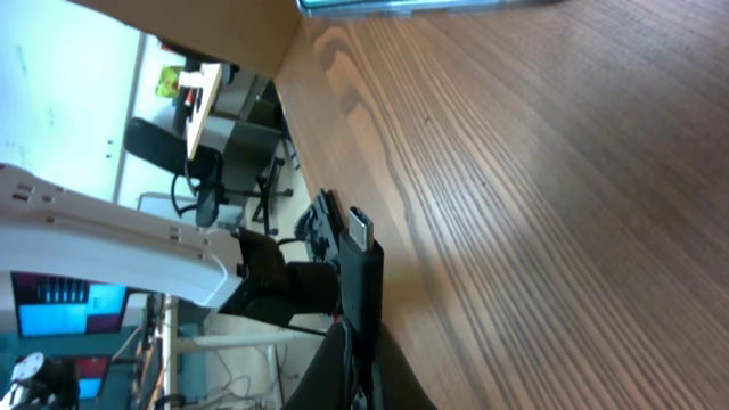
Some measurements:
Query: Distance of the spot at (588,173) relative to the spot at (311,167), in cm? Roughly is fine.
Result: My estimate is 42 centimeters.
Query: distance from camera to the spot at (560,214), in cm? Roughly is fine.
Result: Its depth is about 27 centimeters.
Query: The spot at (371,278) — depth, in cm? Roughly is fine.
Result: The camera is 8 centimeters from the spot at (371,278).
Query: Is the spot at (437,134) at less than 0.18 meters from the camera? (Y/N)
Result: N
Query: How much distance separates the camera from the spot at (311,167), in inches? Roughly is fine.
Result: The camera is 24 inches from the spot at (311,167).
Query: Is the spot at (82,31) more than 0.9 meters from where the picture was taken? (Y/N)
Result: Y
